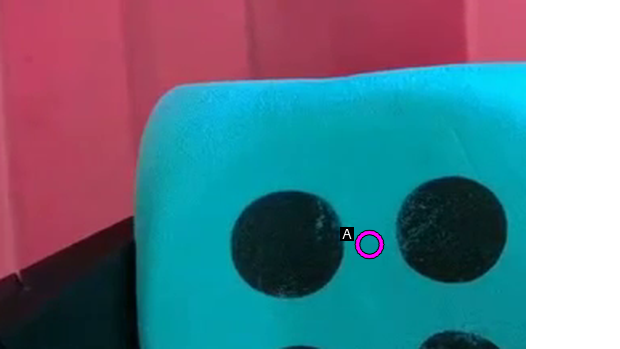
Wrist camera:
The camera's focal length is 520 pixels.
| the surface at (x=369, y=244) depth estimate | 3.0 inches |
